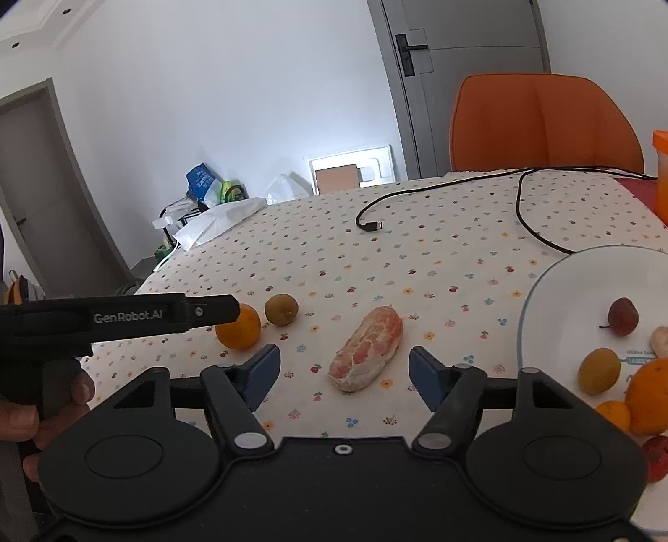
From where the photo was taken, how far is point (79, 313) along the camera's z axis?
0.099 meters

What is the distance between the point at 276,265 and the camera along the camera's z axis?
0.357 metres

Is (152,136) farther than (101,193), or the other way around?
(101,193)

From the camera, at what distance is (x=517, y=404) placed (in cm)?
6.4

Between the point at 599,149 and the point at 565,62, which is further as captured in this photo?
the point at 565,62

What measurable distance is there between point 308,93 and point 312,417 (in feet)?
5.577

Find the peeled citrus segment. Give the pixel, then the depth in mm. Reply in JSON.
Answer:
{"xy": [366, 355], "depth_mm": 187}

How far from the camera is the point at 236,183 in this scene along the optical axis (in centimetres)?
191.4

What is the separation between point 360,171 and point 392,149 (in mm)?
215

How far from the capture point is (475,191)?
389 mm

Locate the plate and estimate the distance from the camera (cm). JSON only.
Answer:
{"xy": [561, 292], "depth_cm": 16.5}

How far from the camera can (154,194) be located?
2089mm

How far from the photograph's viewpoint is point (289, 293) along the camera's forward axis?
0.303 metres

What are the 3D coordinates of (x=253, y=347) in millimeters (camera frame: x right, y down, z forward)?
(-67, 64, 249)

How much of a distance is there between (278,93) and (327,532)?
184.6cm

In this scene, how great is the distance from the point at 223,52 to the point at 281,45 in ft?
1.194

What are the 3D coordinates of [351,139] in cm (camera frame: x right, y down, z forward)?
(9.3, -72.1, 161.8)

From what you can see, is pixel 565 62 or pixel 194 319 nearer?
pixel 194 319

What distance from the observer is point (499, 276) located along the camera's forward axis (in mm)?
239
